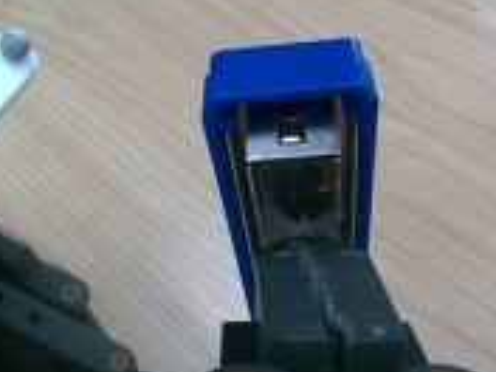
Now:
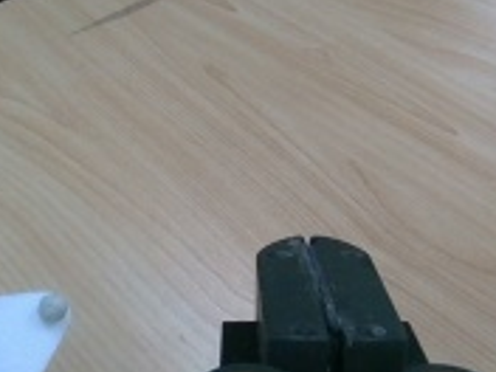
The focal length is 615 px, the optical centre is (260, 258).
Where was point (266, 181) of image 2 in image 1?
hidden
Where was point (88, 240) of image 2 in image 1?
[96, 129]
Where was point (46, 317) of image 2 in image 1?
[7, 51]
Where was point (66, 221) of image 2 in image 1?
[73, 112]
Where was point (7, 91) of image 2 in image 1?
[14, 1]
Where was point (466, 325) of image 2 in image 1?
[490, 187]
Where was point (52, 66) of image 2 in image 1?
out of view
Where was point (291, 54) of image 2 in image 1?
out of view
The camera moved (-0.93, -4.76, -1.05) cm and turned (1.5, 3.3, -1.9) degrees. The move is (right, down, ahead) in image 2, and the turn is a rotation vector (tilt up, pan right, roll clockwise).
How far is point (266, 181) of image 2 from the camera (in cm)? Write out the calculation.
Match in image 1: hidden, so can't triangulate
Depth ~ 31.5 cm
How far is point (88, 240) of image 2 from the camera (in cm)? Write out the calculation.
Match in image 1: (96, 129)
Lens distortion: small
With the camera's turn undone = (96, 129) rotated by (-1.5, -3.3, 1.9) degrees = (63, 138)
Shift in y = 138 - 240 = -102 px
Pixels from centre = 138 - 258 = -120 px
Depth = (focal length * move down - pixels from centre * move ahead) / shift = (615 * (-4.76) - (-120) * (-1.05)) / (-102) = (-2927.4 - 126) / (-102) = -3053.4 / (-102) = 29.9 cm
